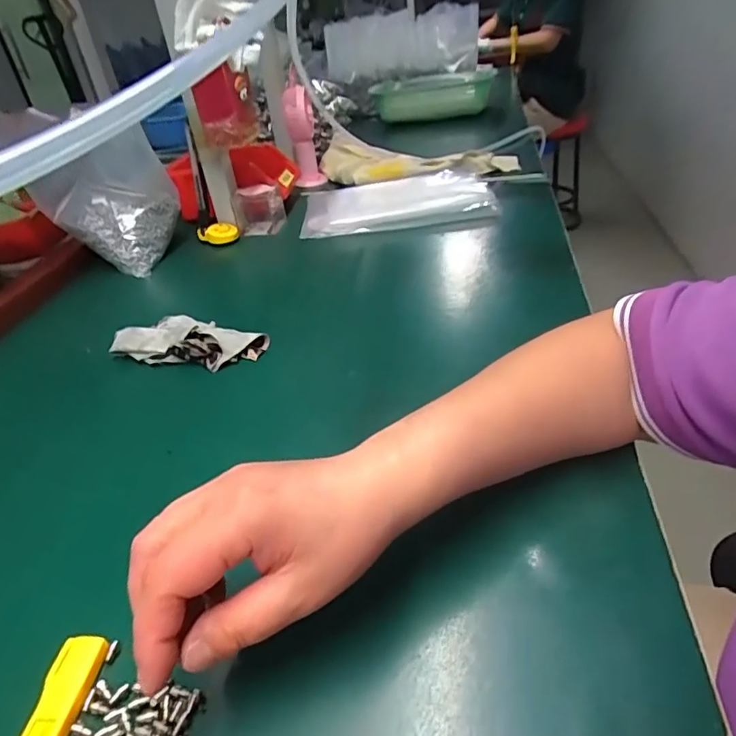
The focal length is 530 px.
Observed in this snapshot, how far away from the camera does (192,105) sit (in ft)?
2.160

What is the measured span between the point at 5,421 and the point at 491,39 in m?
1.802

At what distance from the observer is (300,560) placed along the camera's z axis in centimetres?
21.9

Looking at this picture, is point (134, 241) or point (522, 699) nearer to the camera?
point (522, 699)

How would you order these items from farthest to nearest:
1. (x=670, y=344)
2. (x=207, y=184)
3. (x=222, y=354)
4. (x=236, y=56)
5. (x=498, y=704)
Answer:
1. (x=207, y=184)
2. (x=236, y=56)
3. (x=222, y=354)
4. (x=670, y=344)
5. (x=498, y=704)

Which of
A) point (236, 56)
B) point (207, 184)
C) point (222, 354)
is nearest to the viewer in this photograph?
point (222, 354)

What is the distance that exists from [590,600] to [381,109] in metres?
1.242

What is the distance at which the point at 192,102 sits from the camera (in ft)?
2.146

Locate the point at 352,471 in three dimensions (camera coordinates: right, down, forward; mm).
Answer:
(-7, 49, 248)

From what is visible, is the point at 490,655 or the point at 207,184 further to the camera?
the point at 207,184

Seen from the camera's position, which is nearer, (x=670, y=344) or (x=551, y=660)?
(x=551, y=660)

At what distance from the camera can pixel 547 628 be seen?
0.255m

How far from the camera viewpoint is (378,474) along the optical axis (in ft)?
0.818

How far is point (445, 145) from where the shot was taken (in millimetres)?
1110

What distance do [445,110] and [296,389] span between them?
78.2 cm

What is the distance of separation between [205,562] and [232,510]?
0.84 inches

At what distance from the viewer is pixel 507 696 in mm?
233

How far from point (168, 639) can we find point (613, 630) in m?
0.200

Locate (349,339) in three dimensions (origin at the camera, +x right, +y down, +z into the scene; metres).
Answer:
(-0.026, -0.041, 0.745)

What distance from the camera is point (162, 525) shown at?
22.1 cm

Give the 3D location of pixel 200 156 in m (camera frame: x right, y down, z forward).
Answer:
(-0.222, -0.280, 0.700)

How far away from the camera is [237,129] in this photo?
0.661 meters

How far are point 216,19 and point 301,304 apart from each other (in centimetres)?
34.6
